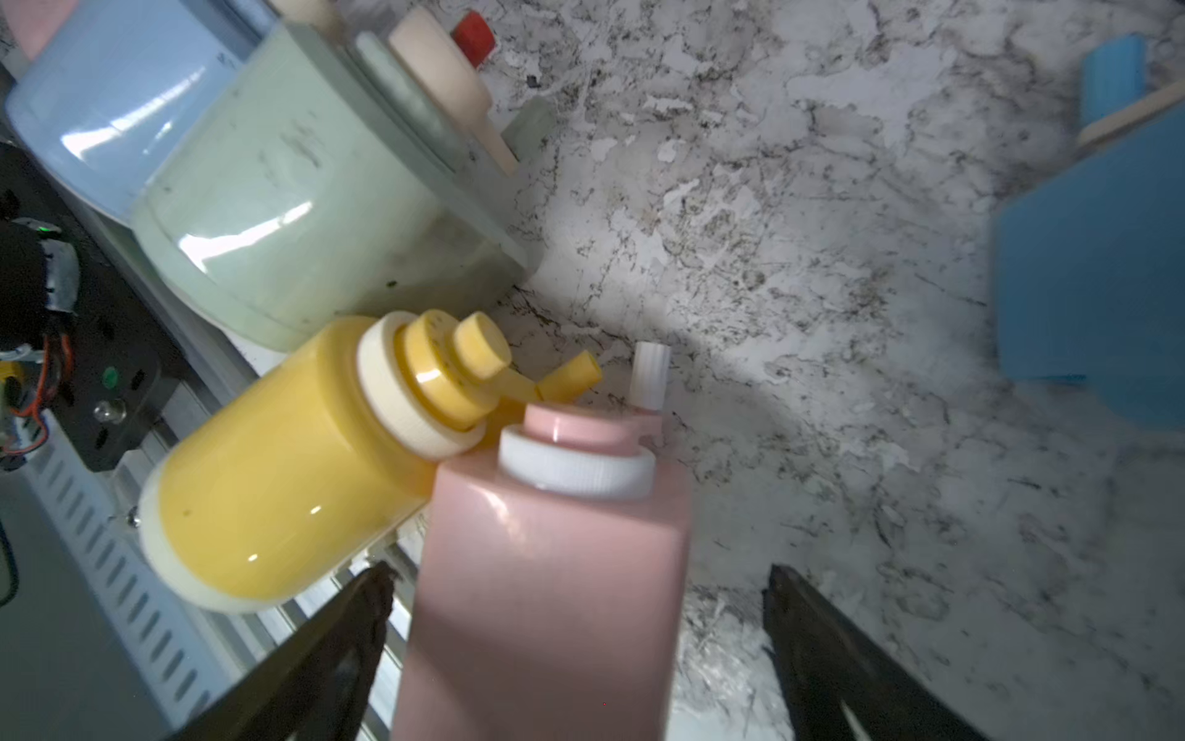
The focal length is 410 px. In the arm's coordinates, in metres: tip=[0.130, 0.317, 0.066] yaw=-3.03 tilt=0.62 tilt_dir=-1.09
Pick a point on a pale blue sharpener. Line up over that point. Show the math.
Pale blue sharpener: at (109, 97)
Where the gripper would land: (580, 596)
Offset right in the picture ≈ -0.111 m
Offset up in the picture ≈ 0.110 m
Picture right, in the arm's axes = (cos(yaw), sin(yaw)) = (cos(-3.03), sin(-3.03)) = (-0.994, -0.111)
Picture up, in the arm's axes = (-sin(yaw), cos(yaw)) = (0.111, -0.994)
Move = offset right × picture right + offset up × picture up = -0.111 × (-0.994, -0.111) + 0.110 × (0.111, -0.994) = (0.123, -0.097) m
Goal = tip + move = (0.130, 0.317) + (0.123, -0.097) = (0.253, 0.220) m
Distance to move = √(0.123² + (-0.097)²) = 0.157 m
Already lined up (within 0.02 m)? 0.157 ≥ 0.02, so no
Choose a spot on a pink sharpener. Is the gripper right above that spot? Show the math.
Pink sharpener: at (544, 609)
Where the gripper would land: (580, 596)
Offset right in the picture ≈ -0.001 m
Offset up in the picture ≈ 0.005 m, ignoring height (the point only appears below the landing spot because of the viewpoint)
Picture right, in the arm's axes = (cos(yaw), sin(yaw)) = (cos(-3.03), sin(-3.03)) = (-0.994, -0.111)
Picture up, in the arm's axes = (-sin(yaw), cos(yaw)) = (0.111, -0.994)
Move = offset right × picture right + offset up × picture up = -0.001 × (-0.994, -0.111) + 0.005 × (0.111, -0.994) = (0.002, -0.005) m
Goal = tip + move = (0.130, 0.317) + (0.002, -0.005) = (0.132, 0.312) m
Distance to move = √(0.002² + (-0.005)²) = 0.005 m
Lined up (within 0.02 m)? 0.005 < 0.02, so yes
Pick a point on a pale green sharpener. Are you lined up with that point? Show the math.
Pale green sharpener: at (288, 205)
Where the gripper would land: (580, 596)
Offset right in the picture ≈ -0.055 m
Offset up in the picture ≈ 0.079 m
Picture right, in the arm's axes = (cos(yaw), sin(yaw)) = (cos(-3.03), sin(-3.03)) = (-0.994, -0.111)
Picture up, in the arm's axes = (-sin(yaw), cos(yaw)) = (0.111, -0.994)
Move = offset right × picture right + offset up × picture up = -0.055 × (-0.994, -0.111) + 0.079 × (0.111, -0.994) = (0.063, -0.072) m
Goal = tip + move = (0.130, 0.317) + (0.063, -0.072) = (0.193, 0.245) m
Distance to move = √(0.063² + (-0.072)²) = 0.096 m
Lined up (within 0.02 m)? 0.096 ≥ 0.02, so no
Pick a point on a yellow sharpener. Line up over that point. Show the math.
Yellow sharpener: at (276, 461)
Where the gripper would land: (580, 596)
Offset right in the picture ≈ -0.055 m
Offset up in the picture ≈ 0.029 m
Picture right, in the arm's axes = (cos(yaw), sin(yaw)) = (cos(-3.03), sin(-3.03)) = (-0.994, -0.111)
Picture up, in the arm's axes = (-sin(yaw), cos(yaw)) = (0.111, -0.994)
Move = offset right × picture right + offset up × picture up = -0.055 × (-0.994, -0.111) + 0.029 × (0.111, -0.994) = (0.058, -0.023) m
Goal = tip + move = (0.130, 0.317) + (0.058, -0.023) = (0.188, 0.294) m
Distance to move = √(0.058² + (-0.023)²) = 0.062 m
Already lined up (within 0.02 m)? 0.062 ≥ 0.02, so no
